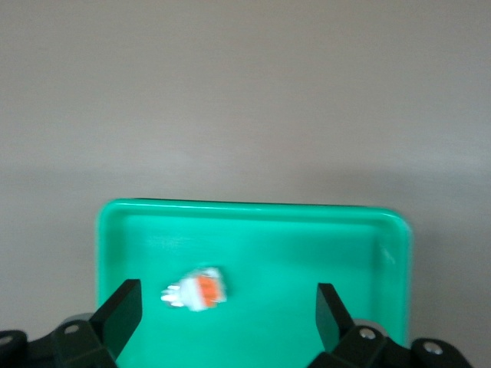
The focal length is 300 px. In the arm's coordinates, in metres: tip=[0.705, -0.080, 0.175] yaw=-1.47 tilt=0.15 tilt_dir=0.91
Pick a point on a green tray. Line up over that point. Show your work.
Green tray: at (273, 251)
Spot straight below the gripper: (255, 244)
Error right in the image ≈ 0.020 m
Error up in the image ≈ -0.008 m
Image right, in the arm's axes = (cos(yaw), sin(yaw)) = (cos(-1.47), sin(-1.47)) = (0.101, -0.995)
Image up, in the arm's axes = (-sin(yaw), cos(yaw)) = (0.995, 0.101)
Move = error right × image right + error up × image up = 0.020 × (0.101, -0.995) + (-0.008) × (0.995, 0.101) = (-0.006, -0.021) m
New position = tip + move = (0.705, -0.080) + (-0.006, -0.021) = (0.699, -0.101) m
Distance to move = √((-0.006)² + (-0.021)²) = 0.022 m
Lined up already (within 0.02 m)? 0.022 ≥ 0.02, so no
